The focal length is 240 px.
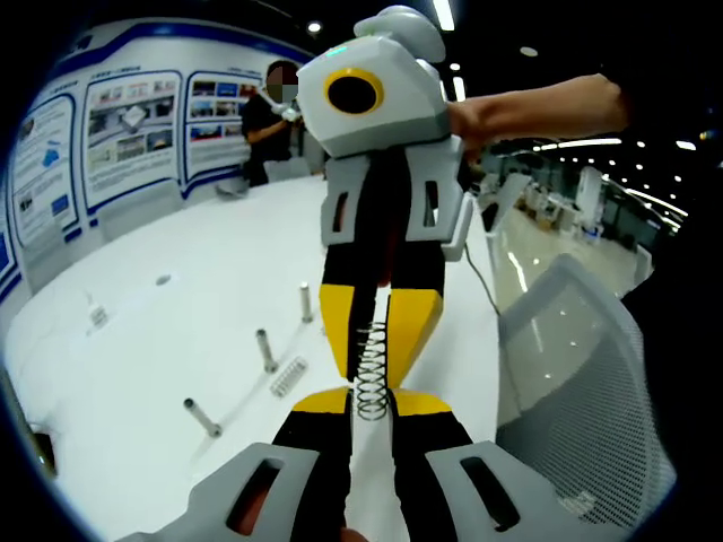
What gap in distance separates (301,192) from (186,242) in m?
0.652

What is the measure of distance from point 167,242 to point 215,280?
1.106 feet

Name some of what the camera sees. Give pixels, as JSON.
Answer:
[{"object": "mesh chair", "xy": [576, 385]}, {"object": "small steel spring", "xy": [372, 366]}]

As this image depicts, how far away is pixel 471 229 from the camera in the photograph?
768mm

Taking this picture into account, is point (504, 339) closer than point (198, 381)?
No

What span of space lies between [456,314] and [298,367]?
0.822 feet

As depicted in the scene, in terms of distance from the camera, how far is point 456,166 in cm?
10.5

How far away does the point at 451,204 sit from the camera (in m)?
0.102

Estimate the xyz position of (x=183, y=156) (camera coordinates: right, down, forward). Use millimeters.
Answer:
(-1606, -1063, 1464)

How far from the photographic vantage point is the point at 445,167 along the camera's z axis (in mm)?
106

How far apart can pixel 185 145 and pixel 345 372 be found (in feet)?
7.815

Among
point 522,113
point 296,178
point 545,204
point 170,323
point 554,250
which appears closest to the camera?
point 522,113

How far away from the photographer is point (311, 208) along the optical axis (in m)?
0.822

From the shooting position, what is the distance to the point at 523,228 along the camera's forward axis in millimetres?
3988

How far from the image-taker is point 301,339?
29.1cm

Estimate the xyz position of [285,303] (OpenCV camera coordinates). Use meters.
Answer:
(-0.122, 0.041, 0.350)

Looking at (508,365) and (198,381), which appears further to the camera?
(508,365)

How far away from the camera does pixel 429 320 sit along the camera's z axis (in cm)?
9.9
